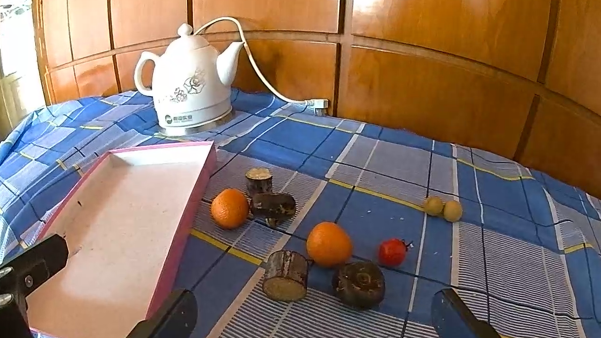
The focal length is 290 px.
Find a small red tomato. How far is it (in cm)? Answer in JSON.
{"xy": [393, 251], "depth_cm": 25.1}
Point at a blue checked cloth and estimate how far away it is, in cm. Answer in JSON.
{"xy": [505, 253], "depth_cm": 27.5}
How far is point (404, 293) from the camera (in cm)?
23.5
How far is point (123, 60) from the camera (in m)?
0.673
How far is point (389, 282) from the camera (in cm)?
24.5
